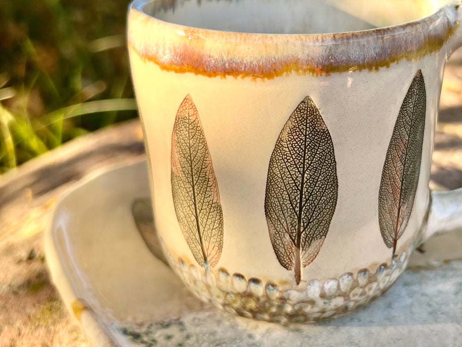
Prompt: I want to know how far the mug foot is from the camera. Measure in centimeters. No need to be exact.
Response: 26

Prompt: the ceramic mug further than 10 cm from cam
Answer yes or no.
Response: Yes.

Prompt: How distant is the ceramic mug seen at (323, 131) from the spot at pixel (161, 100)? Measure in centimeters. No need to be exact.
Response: 4

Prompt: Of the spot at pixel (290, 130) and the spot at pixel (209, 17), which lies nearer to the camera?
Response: spot at pixel (290, 130)

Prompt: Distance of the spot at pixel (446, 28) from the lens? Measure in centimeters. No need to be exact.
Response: 26

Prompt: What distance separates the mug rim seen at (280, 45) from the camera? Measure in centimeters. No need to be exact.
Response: 23

